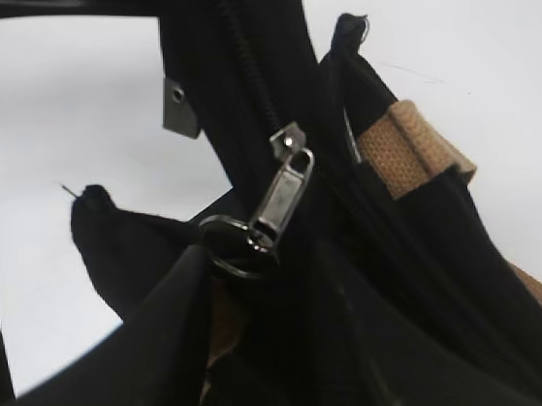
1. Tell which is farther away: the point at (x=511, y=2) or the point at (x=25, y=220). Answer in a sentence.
Depth comparison of the point at (x=511, y=2) and the point at (x=25, y=220): the farther is the point at (x=511, y=2).
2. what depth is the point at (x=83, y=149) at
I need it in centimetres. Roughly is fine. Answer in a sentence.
From the lens, the point at (x=83, y=149) is about 33 cm away.
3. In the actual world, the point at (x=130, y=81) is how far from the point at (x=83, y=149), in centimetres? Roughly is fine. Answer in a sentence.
The estimated distance from the point at (x=83, y=149) to the point at (x=130, y=81) is 6 cm.
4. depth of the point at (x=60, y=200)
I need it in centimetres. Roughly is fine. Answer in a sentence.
The range from the camera to the point at (x=60, y=200) is 32 cm.
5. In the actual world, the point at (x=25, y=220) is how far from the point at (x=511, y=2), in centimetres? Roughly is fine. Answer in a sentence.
distance from the point at (x=25, y=220) to the point at (x=511, y=2) is roughly 39 cm
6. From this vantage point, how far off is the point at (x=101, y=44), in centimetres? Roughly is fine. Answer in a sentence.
The z-distance from the camera to the point at (x=101, y=44) is 35 cm.
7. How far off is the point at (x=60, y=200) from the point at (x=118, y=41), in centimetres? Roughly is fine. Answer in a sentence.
Between the point at (x=118, y=41) and the point at (x=60, y=200), the distance is 12 cm.
